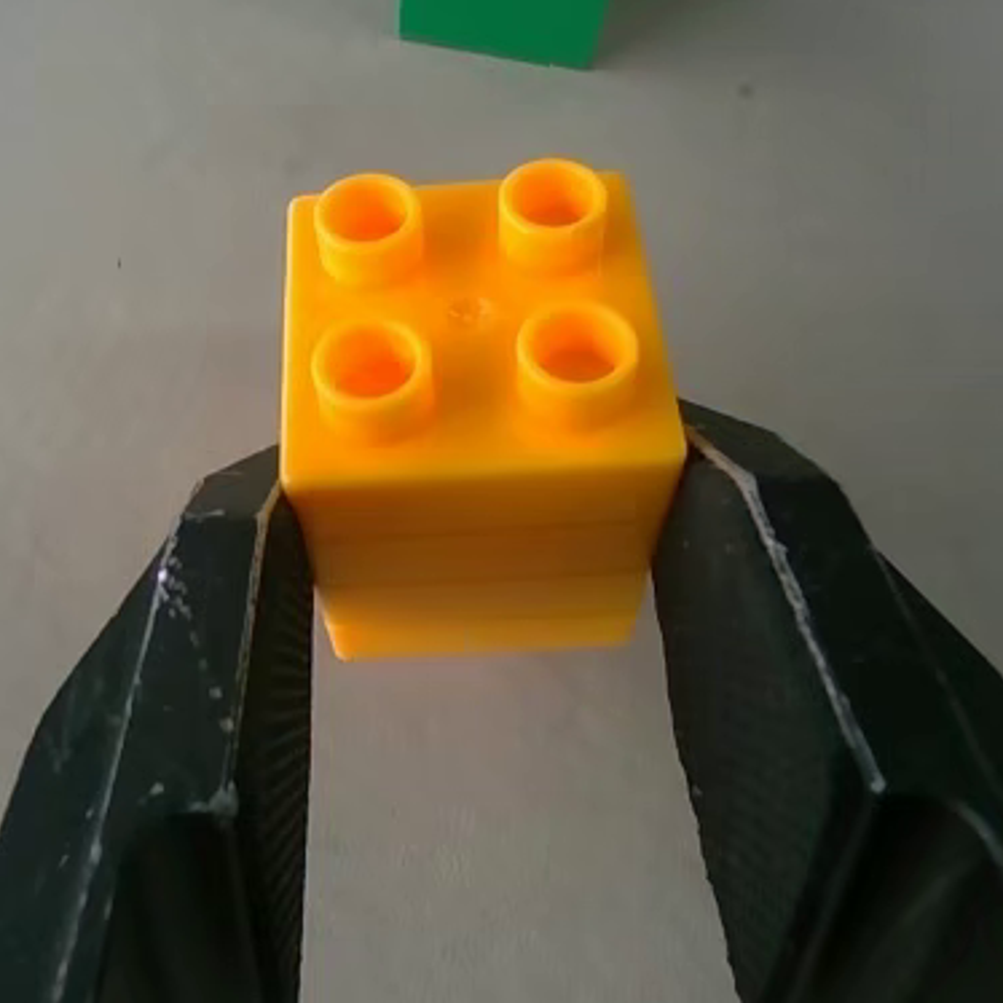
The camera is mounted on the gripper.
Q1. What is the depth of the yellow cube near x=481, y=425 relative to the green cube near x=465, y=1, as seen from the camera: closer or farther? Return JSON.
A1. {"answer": "closer"}

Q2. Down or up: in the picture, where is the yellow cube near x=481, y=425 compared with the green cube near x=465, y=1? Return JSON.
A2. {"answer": "down"}

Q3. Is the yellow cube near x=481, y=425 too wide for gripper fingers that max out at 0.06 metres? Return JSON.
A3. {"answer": false}

